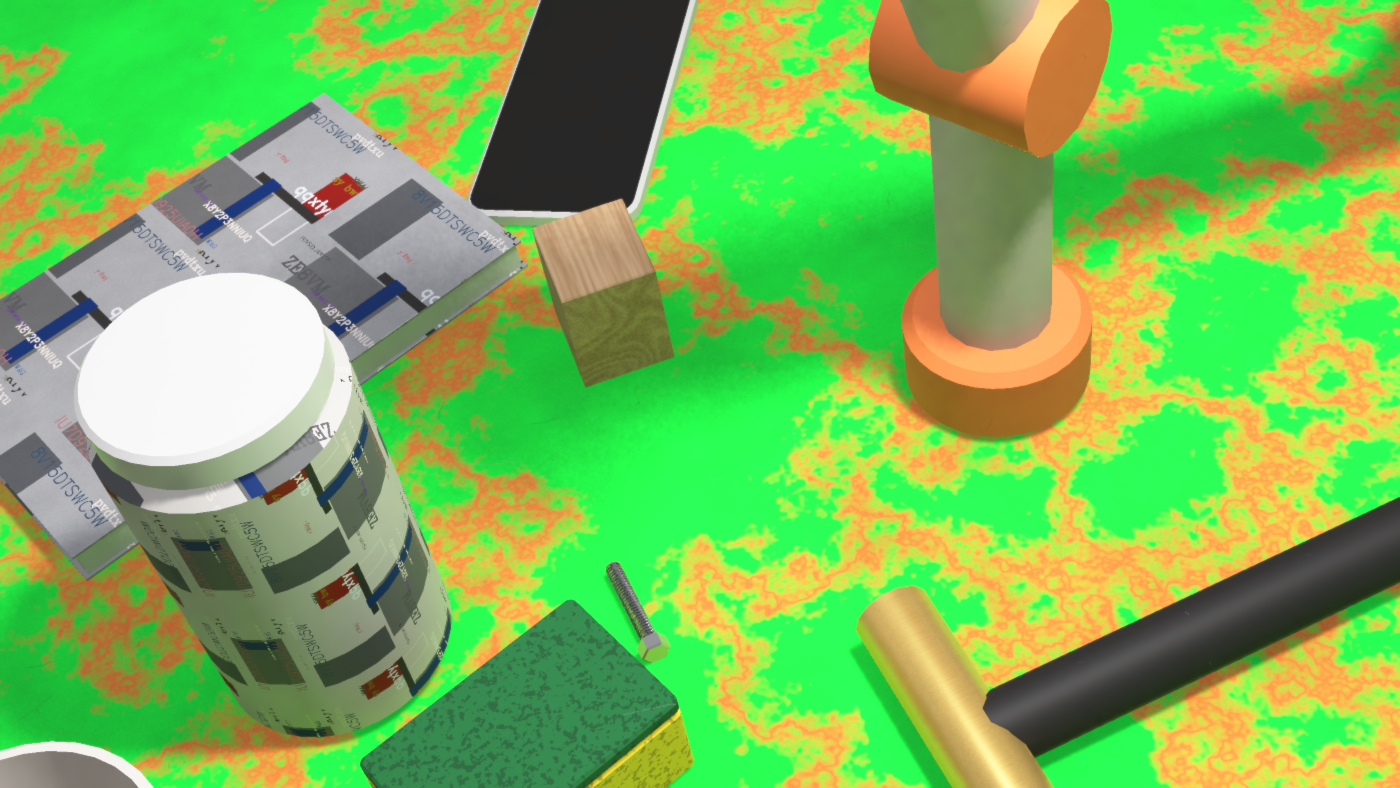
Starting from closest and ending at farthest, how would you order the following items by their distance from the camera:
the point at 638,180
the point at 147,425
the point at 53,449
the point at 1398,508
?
the point at 147,425 < the point at 1398,508 < the point at 53,449 < the point at 638,180

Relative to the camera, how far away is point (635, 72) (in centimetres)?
82.9

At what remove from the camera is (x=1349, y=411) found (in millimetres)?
665

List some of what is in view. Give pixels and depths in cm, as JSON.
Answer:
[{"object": "jar", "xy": [266, 500], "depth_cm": 53.6}, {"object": "bolt", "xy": [649, 638], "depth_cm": 63.1}]

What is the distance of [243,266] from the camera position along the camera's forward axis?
30.37 inches

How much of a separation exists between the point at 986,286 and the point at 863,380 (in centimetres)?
8.5

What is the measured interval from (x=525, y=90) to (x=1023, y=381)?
0.960ft

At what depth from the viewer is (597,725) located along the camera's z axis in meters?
0.576

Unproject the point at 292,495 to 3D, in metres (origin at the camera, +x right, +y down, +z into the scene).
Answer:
(-0.118, 0.029, 0.541)

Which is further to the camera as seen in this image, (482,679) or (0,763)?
(482,679)

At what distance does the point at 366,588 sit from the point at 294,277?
0.217 metres

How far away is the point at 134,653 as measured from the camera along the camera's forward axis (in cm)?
66.9

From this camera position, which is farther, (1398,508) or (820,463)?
(820,463)

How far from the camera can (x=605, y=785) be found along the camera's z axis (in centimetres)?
57.5

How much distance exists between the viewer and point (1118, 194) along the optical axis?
75.1 centimetres

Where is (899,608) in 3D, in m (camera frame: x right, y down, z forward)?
(0.065, 0.070, 0.605)

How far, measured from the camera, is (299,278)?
2.501 ft

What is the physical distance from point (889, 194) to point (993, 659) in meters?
0.228
